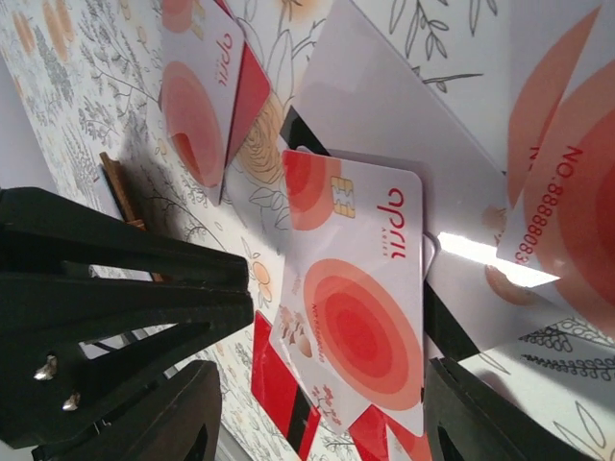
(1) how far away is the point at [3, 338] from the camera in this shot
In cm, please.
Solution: 10.4
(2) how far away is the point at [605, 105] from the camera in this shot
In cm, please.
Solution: 6.2
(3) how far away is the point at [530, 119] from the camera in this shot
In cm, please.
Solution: 7.1
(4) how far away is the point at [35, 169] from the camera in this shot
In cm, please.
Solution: 64.0
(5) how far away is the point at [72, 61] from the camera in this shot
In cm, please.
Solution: 29.8
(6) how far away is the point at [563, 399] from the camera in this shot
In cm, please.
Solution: 8.6
